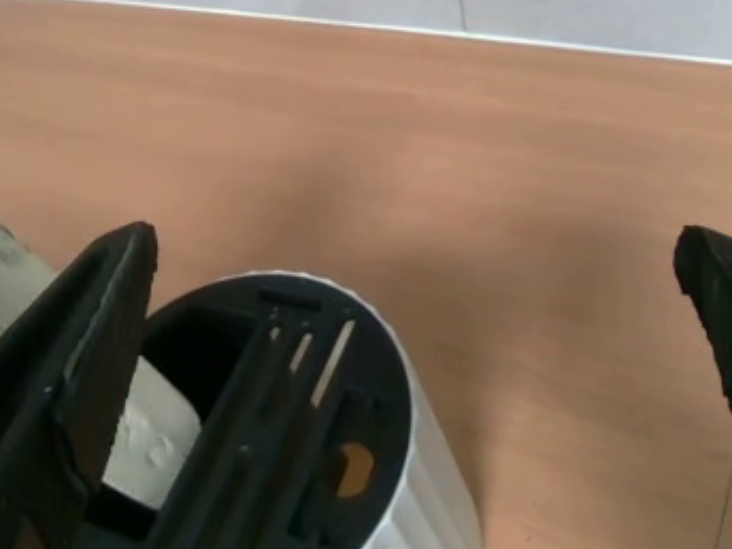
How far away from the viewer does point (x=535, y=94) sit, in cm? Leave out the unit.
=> 63.8
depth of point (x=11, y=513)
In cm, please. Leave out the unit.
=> 7.3
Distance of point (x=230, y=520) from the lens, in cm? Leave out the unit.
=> 24.2
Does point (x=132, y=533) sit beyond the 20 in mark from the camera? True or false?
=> False.
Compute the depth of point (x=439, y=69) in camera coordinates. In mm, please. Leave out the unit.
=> 687
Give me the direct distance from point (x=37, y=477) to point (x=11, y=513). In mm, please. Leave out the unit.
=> 6
